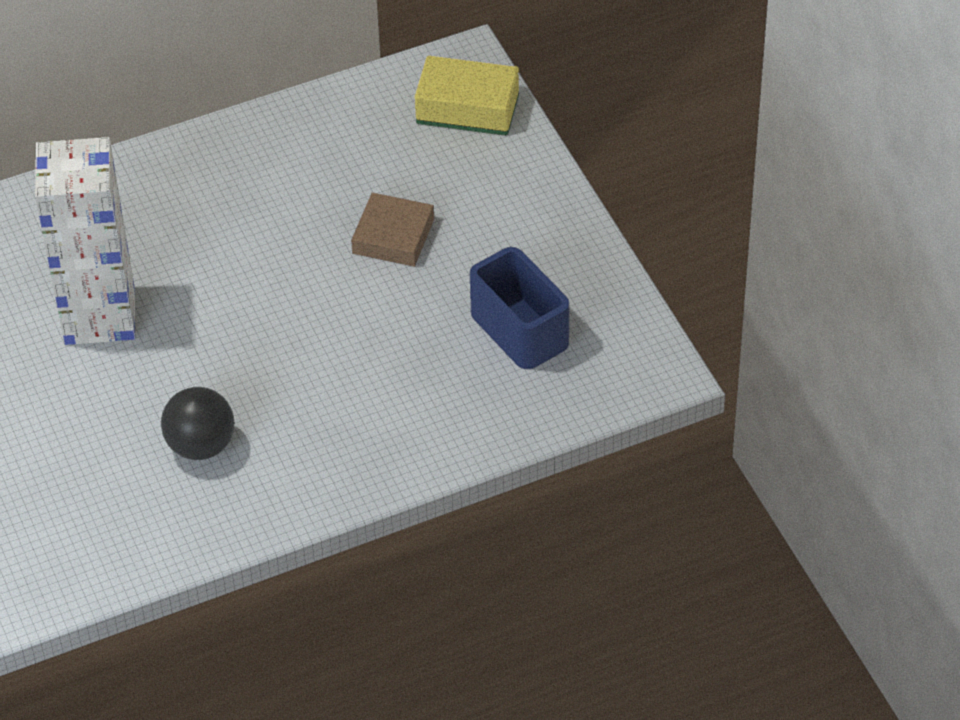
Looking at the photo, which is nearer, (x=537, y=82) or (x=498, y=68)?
(x=498, y=68)

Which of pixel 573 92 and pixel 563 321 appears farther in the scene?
pixel 573 92

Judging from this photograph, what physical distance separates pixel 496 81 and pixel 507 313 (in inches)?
12.61

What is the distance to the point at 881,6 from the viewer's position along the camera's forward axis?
2.918m

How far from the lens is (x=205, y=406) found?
261.6cm

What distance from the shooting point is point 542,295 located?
8.949 feet

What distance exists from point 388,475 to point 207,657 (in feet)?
3.452

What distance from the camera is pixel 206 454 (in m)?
2.628

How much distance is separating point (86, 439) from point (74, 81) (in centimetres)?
77.2

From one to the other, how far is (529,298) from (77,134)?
0.846 metres

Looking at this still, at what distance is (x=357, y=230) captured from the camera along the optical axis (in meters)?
2.806

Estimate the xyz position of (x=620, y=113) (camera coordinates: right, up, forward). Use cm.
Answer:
(20.2, 35.5, 421.6)

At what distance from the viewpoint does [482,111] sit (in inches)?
113.82

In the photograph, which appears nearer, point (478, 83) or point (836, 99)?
point (478, 83)

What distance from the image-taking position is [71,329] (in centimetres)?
273.2

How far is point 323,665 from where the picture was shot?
3.619 metres

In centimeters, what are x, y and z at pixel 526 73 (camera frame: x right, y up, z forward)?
(6.8, 41.8, 427.2)
